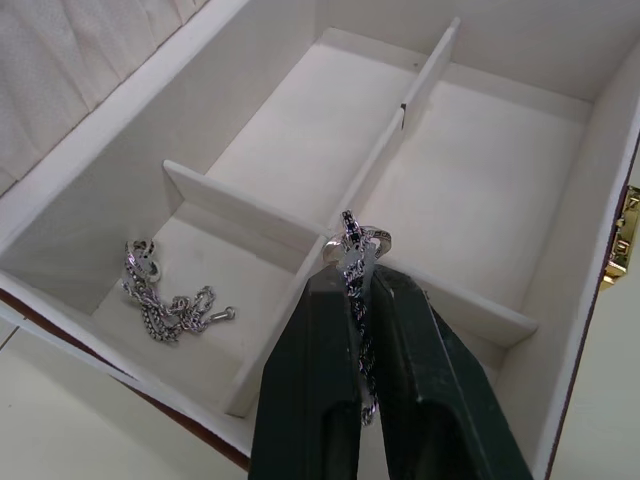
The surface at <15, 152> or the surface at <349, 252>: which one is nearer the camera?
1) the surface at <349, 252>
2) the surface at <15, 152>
1)
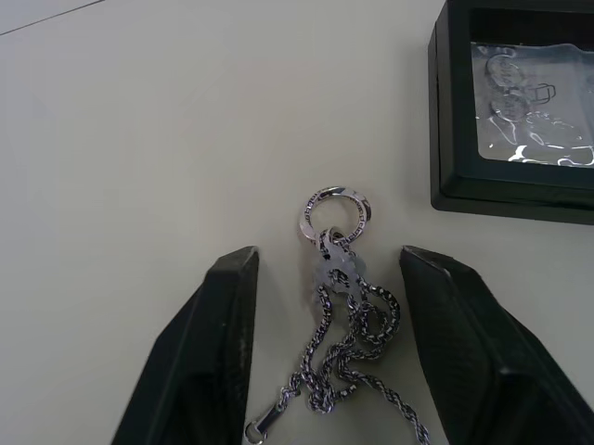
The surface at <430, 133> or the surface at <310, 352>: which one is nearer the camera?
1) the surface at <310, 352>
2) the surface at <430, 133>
1)
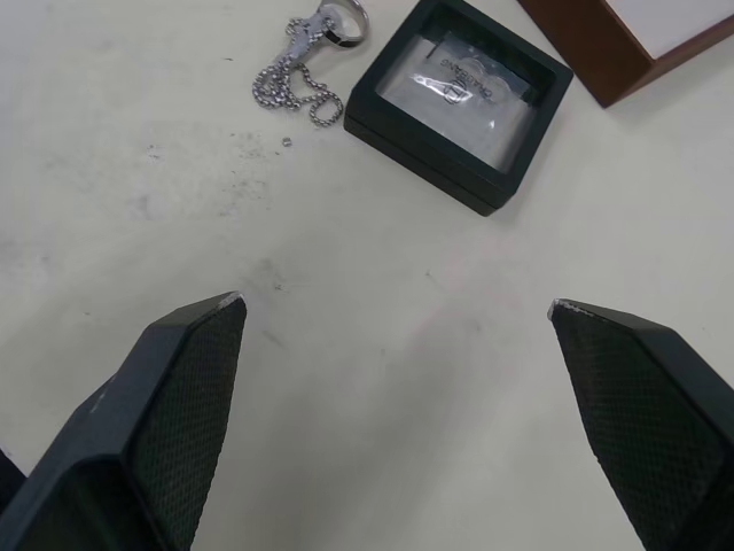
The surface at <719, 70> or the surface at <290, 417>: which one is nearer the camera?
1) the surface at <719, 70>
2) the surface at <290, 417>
2)
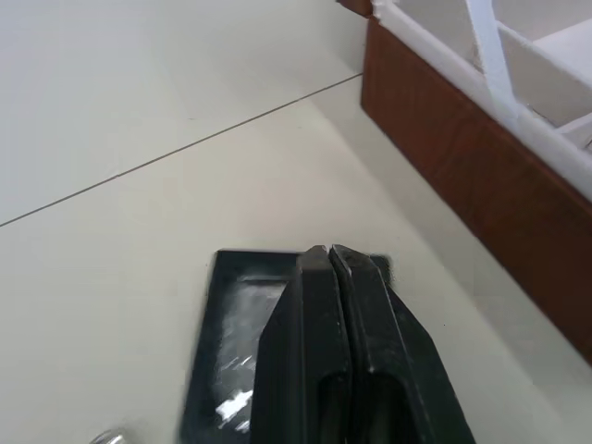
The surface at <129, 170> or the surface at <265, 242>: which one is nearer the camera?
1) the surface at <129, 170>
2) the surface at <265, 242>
2)
